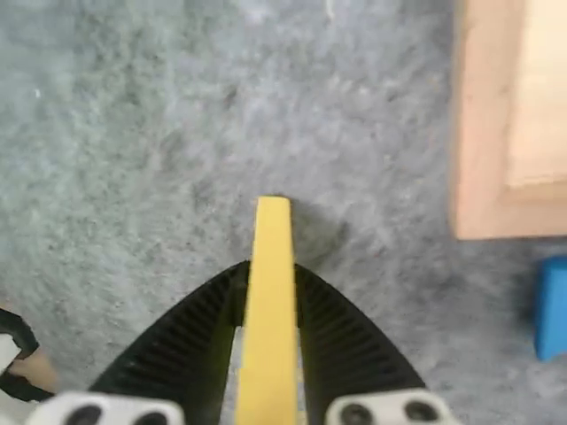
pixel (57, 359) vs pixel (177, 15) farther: pixel (57, 359)
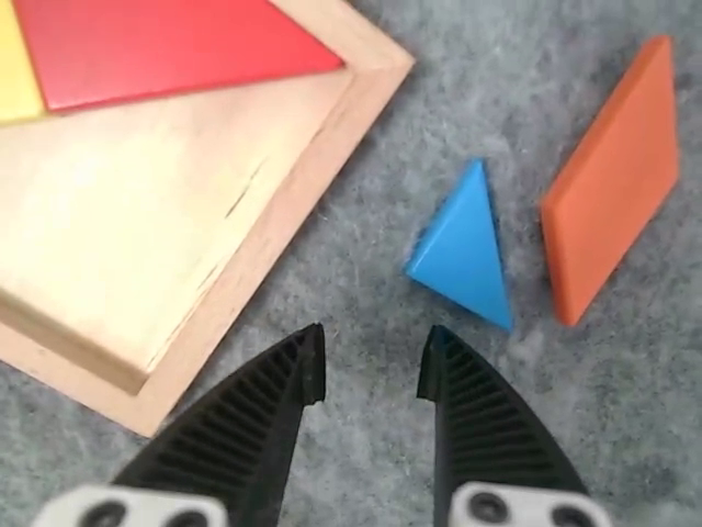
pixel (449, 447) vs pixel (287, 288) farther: pixel (287, 288)
